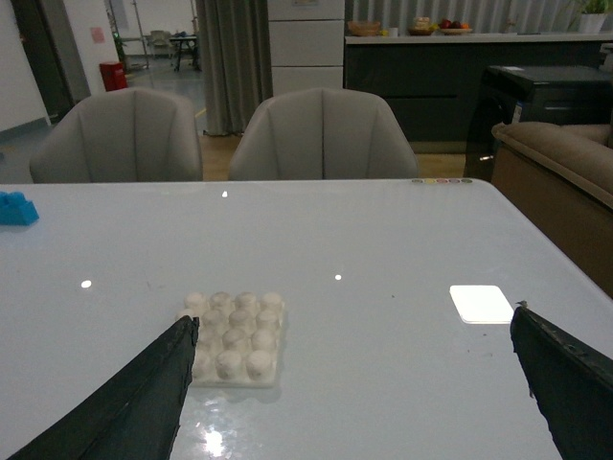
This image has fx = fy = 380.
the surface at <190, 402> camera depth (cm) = 37.7
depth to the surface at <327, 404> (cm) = 37.7
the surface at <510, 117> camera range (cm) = 167.6
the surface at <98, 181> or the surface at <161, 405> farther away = surface at <98, 181>
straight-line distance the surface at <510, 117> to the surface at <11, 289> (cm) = 184.2
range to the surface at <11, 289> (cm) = 53.9
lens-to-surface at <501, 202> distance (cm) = 78.0
